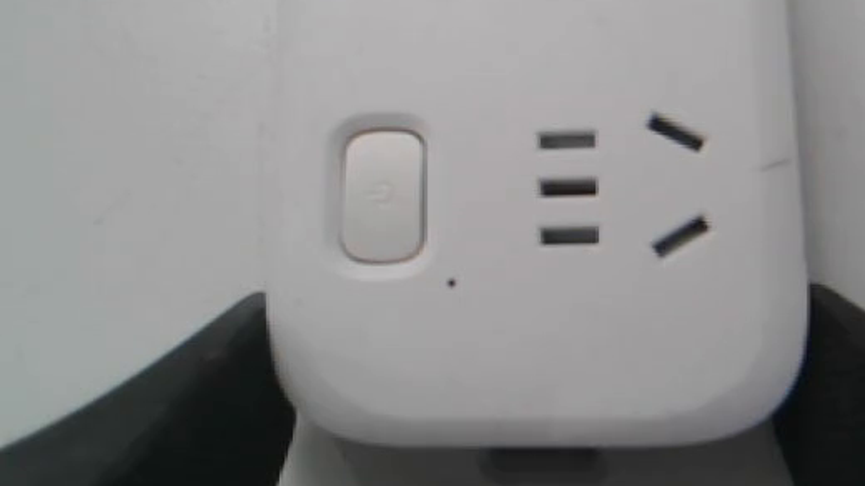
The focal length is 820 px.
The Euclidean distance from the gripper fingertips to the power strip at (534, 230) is 1.4 inches.
